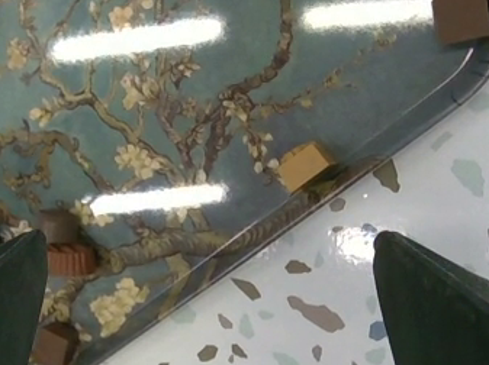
Suppose the image is cut down the middle and the two halves trade places. Would the brown square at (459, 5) then sit in the right-hand half? Answer: no
If you had to point to where the brown square isn't, would you point left or right of centre? Answer: left
